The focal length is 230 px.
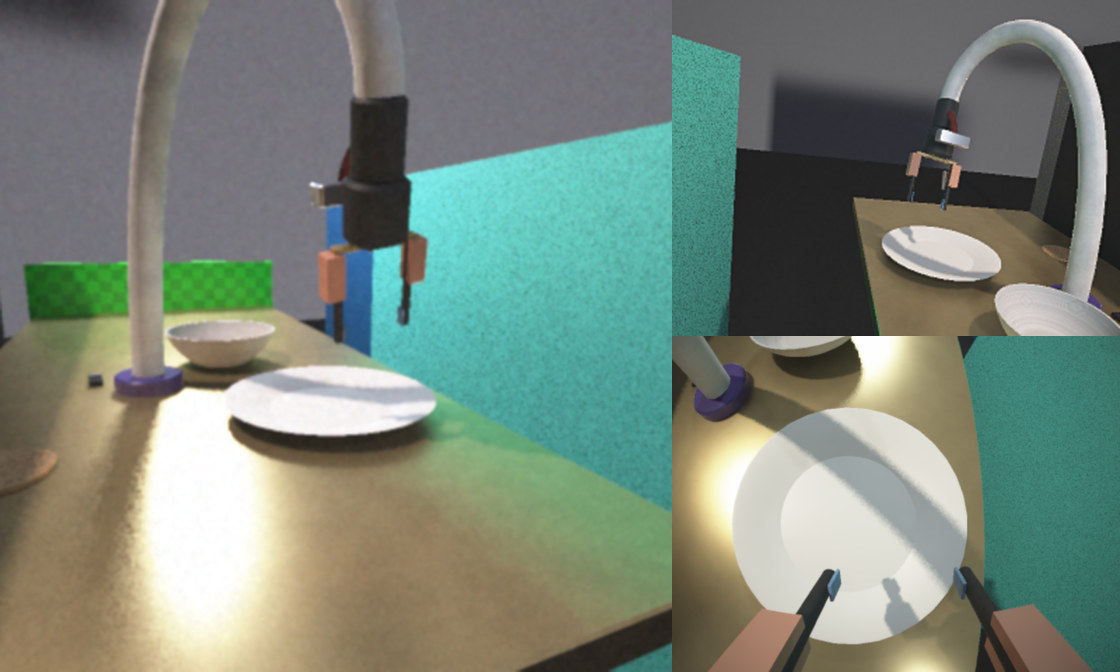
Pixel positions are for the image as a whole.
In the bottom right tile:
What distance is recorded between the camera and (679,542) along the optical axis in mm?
190

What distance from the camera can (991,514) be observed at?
2.668ft

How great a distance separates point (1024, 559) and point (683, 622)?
2.634 ft

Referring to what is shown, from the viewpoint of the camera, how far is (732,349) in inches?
9.43

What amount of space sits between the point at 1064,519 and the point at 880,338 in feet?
1.860

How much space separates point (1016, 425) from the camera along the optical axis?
65.6 cm

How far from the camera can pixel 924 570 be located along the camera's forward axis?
0.230 meters

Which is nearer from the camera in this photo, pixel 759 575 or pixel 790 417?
pixel 759 575

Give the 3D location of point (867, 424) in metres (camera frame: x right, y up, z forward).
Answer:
(-0.031, 0.088, 0.240)

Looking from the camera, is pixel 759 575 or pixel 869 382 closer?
pixel 759 575

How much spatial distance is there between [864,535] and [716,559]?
0.181m

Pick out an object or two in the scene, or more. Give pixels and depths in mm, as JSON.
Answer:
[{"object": "plate", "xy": [850, 521], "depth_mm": 231}]

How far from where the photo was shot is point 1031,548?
0.582 m

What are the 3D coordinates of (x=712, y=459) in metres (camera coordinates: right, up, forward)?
(-0.231, 0.054, 0.214)

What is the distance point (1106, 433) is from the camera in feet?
1.054

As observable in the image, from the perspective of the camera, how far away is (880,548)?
23.2 centimetres

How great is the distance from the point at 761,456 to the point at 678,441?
0.553 feet
